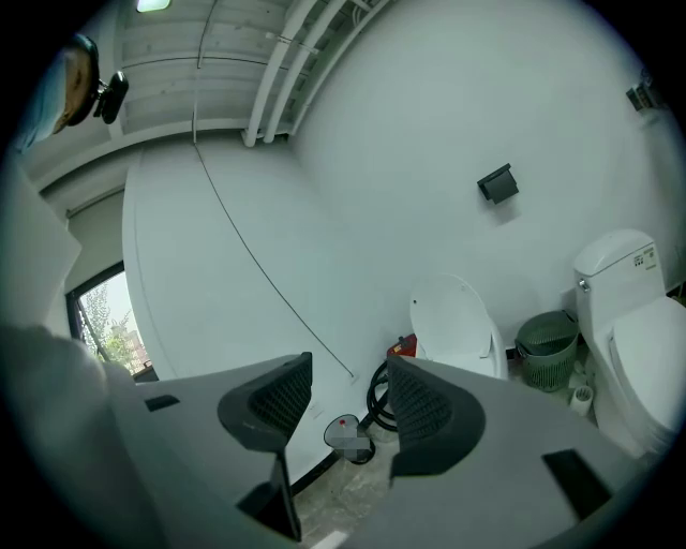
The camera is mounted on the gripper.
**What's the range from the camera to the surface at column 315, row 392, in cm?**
It's roughly 86.6 centimeters from the lens.

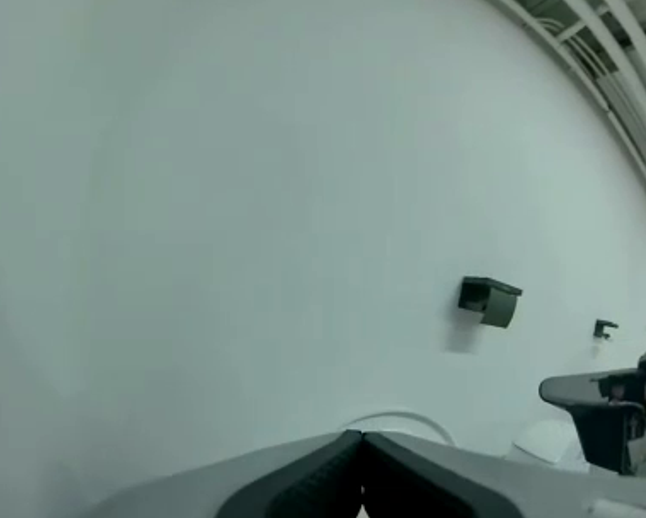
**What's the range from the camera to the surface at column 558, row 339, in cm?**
It's roughly 84.4 centimeters from the lens.

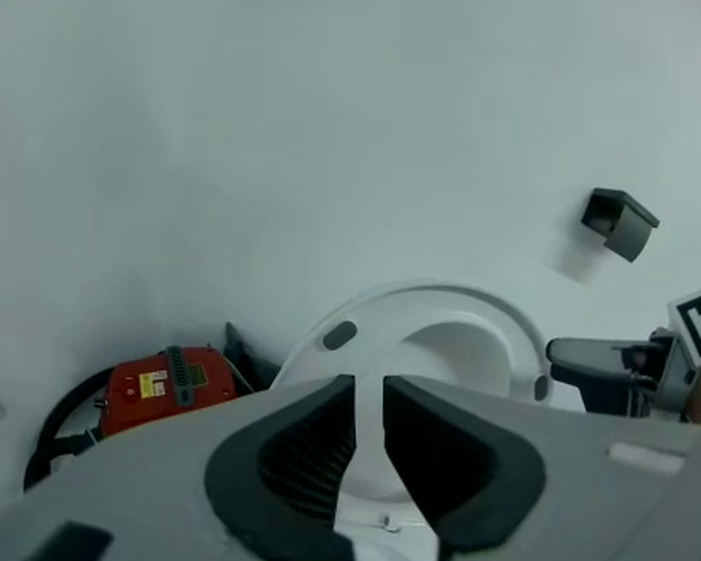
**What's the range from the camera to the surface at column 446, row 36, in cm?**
It's roughly 39.5 centimeters from the lens.

